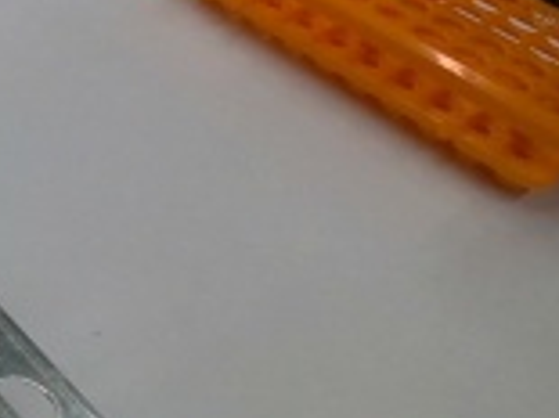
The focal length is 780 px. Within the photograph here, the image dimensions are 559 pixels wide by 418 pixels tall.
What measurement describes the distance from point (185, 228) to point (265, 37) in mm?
176

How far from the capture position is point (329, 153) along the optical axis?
1.263ft

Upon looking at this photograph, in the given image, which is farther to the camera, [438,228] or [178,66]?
[178,66]

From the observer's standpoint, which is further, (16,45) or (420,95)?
(420,95)

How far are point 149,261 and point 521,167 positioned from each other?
0.189 m

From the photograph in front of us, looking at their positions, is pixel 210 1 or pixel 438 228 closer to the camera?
pixel 438 228

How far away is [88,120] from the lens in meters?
0.349

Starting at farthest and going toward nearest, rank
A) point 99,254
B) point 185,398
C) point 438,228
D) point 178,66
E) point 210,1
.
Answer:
point 210,1 > point 178,66 > point 438,228 > point 99,254 > point 185,398

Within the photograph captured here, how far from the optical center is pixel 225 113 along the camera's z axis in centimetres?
38.6

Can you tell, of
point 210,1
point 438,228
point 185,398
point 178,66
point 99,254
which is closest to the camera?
point 185,398

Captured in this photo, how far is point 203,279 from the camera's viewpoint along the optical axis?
0.298m

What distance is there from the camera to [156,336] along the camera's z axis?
10.63 inches

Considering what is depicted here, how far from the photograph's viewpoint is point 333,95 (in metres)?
0.427

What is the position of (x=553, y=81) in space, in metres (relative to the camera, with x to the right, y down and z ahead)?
(0.127, -0.061, 0.401)

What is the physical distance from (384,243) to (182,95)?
0.123 metres

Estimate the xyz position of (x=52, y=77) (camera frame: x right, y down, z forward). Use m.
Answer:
(-0.110, -0.064, 0.366)

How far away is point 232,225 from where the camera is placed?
1.067ft

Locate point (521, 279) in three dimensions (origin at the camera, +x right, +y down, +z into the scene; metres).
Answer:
(0.100, 0.030, 0.357)

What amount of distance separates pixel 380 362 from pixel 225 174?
0.109m

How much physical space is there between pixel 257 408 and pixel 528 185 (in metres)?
0.193

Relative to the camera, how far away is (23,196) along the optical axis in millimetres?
300

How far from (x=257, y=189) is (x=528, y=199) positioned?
140 mm

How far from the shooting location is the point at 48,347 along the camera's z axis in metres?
0.252
